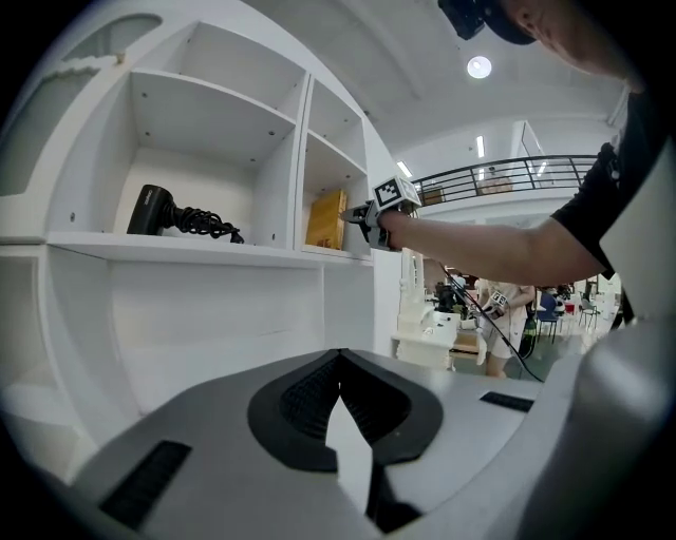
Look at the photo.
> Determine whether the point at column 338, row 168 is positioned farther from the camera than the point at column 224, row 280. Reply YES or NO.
YES
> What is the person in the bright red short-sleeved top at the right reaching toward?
The top is black, not red; they're reaching toward the shelf.
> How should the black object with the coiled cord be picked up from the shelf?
By its body, not the cord.
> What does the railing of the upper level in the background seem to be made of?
It seems to be made of dark painted metal.
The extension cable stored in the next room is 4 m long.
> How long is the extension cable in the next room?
The extension cable is 4 m long.
